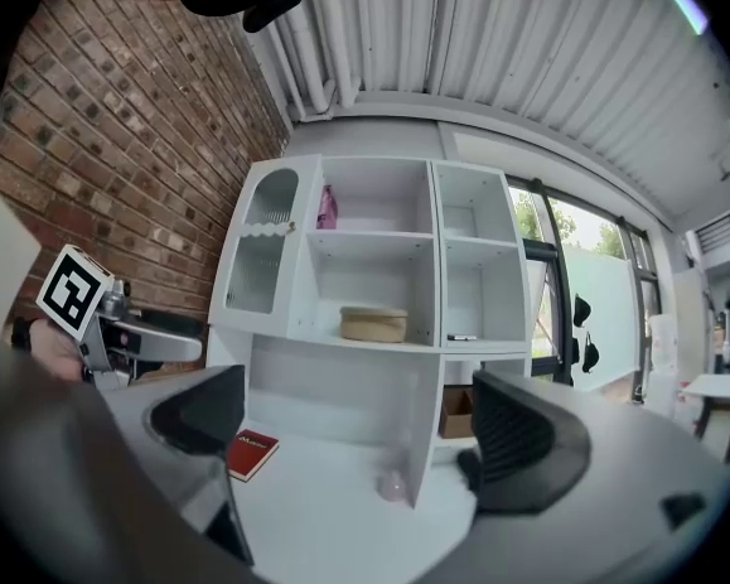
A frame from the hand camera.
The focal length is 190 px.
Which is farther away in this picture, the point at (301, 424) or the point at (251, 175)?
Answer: Looks like the point at (301, 424).
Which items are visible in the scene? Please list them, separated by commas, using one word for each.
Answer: Book, basket, cabinet, window, wall, ceiling, pipes, gripper
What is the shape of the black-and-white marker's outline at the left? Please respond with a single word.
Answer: Square
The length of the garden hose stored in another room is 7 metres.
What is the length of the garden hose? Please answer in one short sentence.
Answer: The garden hose is 7 metres long.
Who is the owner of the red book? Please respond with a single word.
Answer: Unknown
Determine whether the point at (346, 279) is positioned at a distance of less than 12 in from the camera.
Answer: no
